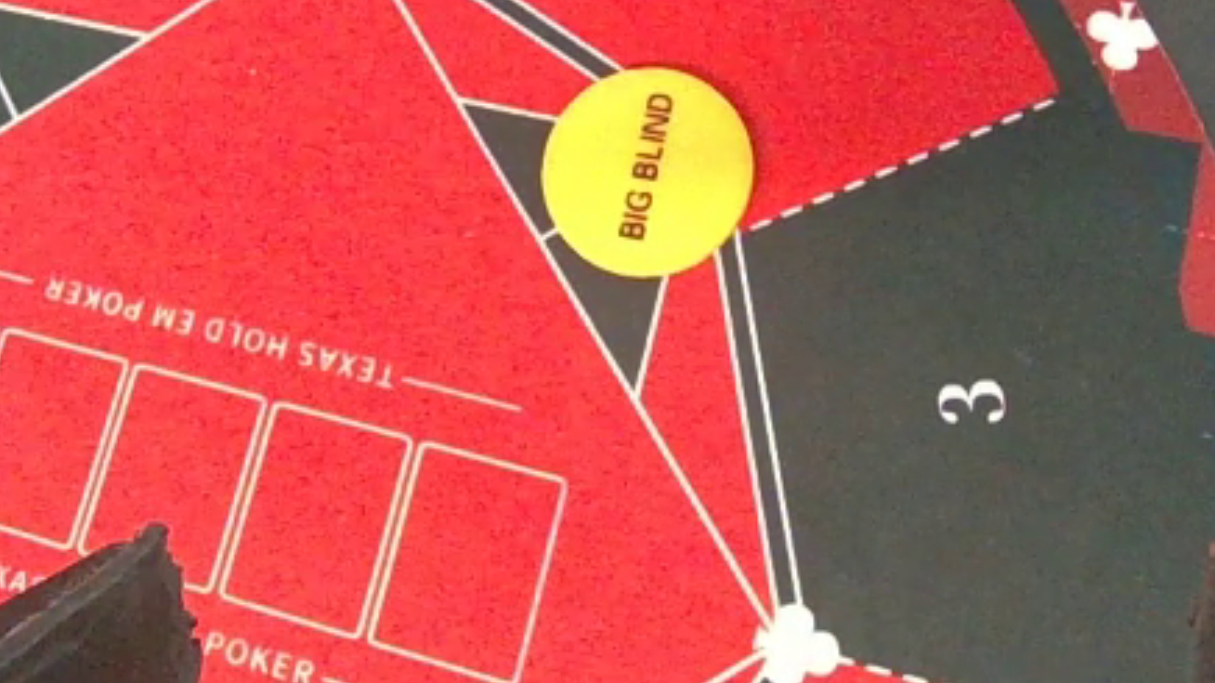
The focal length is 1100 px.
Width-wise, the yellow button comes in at 2 inches.
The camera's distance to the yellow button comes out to 10 inches.
